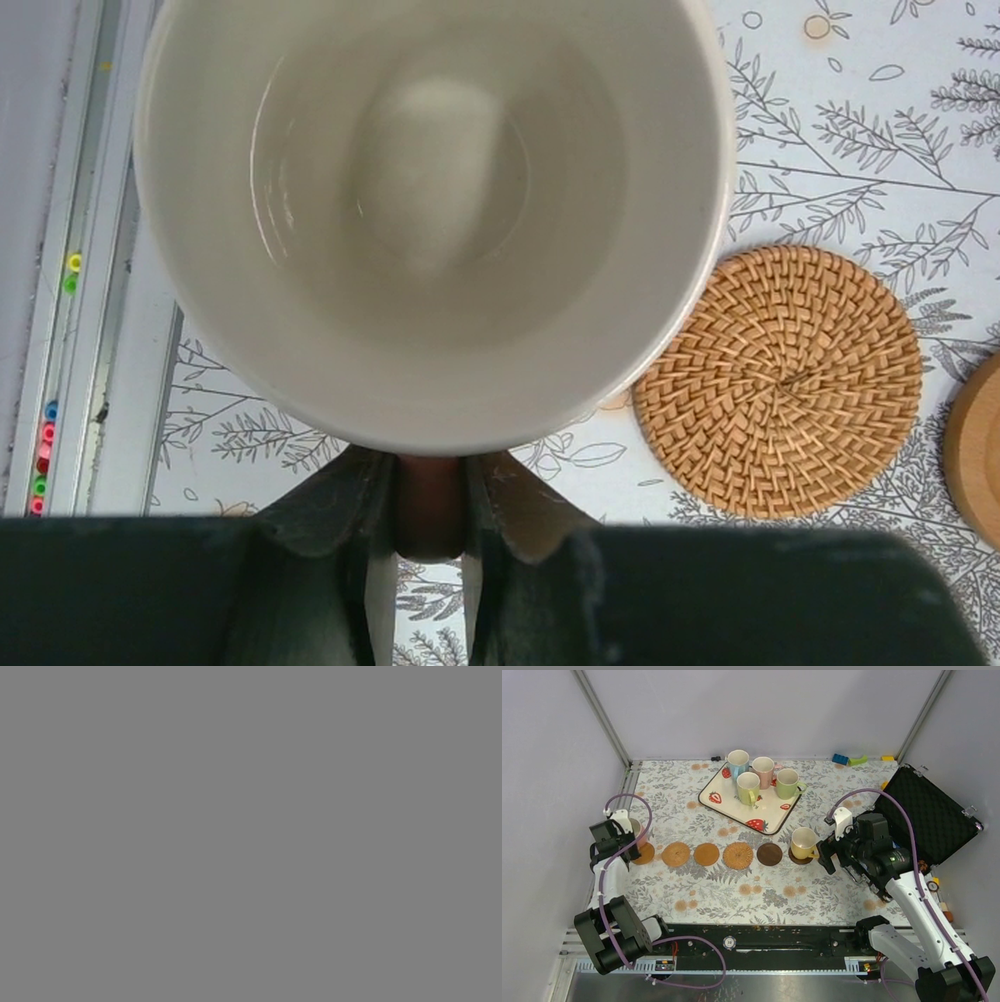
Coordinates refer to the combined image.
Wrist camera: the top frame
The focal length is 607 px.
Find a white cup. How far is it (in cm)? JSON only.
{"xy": [431, 211], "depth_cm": 13.1}
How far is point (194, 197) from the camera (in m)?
0.092
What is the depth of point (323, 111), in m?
0.113
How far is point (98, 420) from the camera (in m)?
0.241
